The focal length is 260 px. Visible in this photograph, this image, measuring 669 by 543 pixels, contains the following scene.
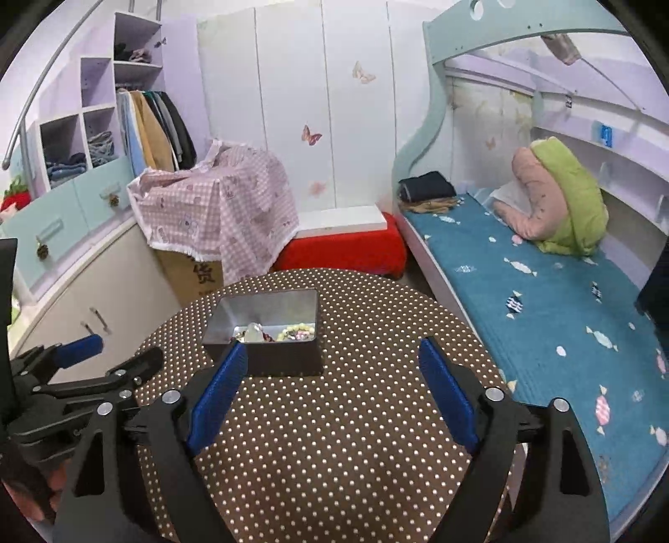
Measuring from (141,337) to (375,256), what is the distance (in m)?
1.293

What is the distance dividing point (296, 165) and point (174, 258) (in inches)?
36.85

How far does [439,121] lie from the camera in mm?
1309

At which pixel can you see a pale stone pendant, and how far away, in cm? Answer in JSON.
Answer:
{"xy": [253, 333], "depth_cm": 36.6}

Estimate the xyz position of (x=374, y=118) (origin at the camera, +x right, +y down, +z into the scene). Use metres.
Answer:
(0.272, -0.978, 1.353)

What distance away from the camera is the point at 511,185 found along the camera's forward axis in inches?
46.32

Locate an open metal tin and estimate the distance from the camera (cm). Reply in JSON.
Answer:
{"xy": [268, 359], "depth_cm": 29.1}

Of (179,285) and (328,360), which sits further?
(179,285)

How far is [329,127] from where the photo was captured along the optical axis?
1387 millimetres

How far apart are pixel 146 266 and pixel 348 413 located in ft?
3.596

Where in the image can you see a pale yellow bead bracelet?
(298, 332)

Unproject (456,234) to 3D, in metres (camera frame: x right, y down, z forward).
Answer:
(0.630, -0.214, 1.169)

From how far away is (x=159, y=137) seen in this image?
0.974 metres

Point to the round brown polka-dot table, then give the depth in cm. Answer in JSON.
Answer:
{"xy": [356, 439], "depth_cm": 23.6}

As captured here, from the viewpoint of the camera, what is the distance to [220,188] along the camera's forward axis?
846 mm

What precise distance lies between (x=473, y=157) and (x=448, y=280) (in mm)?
1124

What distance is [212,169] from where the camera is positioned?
124.1 cm

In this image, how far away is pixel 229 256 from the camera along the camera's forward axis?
36.65 inches

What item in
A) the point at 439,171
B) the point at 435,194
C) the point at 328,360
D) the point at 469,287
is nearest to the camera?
the point at 328,360

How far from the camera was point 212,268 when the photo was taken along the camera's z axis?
106.1 cm

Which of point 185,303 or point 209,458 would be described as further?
point 185,303
